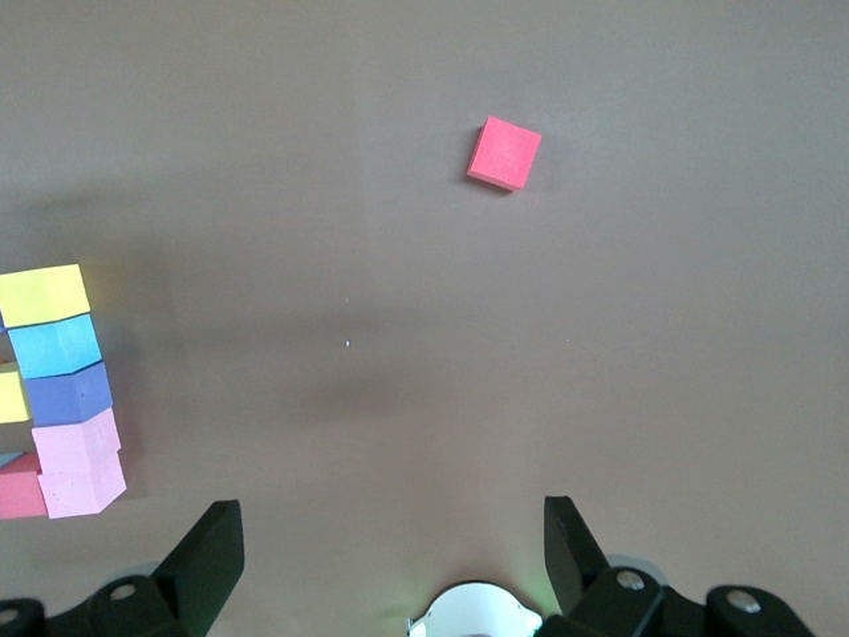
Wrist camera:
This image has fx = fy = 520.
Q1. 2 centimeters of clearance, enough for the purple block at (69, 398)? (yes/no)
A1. No

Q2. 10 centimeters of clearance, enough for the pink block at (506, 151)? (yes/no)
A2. Yes

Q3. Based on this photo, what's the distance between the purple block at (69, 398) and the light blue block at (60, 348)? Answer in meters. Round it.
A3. About 0.06 meters, straight-line.

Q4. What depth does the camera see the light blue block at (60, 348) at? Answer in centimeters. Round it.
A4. It's about 59 centimeters away.

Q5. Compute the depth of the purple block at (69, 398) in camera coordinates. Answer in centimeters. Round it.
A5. It's about 60 centimeters away.

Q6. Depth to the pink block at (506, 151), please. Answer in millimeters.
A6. 548 millimeters, roughly.

